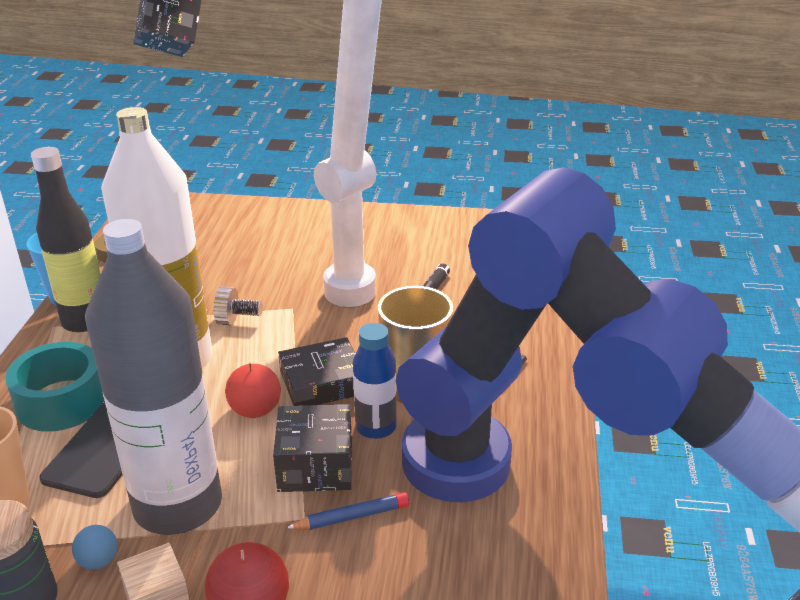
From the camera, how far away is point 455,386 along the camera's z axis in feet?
2.72

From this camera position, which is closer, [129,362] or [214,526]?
[129,362]

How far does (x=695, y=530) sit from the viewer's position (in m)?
1.84

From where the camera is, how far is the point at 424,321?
106.6 cm

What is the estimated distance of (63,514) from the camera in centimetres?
90.0

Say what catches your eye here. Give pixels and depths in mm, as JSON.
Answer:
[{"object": "box", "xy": [313, 448], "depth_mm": 900}, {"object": "marker", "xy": [352, 512], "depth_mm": 887}]

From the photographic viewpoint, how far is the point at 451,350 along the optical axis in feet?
2.74

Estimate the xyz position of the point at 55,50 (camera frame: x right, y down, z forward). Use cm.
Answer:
(-153.4, -111.1, 409.9)

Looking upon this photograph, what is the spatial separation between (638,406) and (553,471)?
0.29 meters

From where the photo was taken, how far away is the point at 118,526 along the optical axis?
0.89 m

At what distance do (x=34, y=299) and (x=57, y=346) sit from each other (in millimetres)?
1609

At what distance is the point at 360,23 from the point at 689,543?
50.93 inches

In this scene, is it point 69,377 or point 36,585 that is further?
point 69,377

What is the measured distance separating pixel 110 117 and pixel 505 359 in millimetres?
3095

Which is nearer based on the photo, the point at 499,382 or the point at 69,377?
the point at 499,382

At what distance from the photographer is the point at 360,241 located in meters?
1.16

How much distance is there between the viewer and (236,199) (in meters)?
1.44

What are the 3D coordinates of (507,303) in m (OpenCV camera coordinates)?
(0.087, 0.003, 0.745)
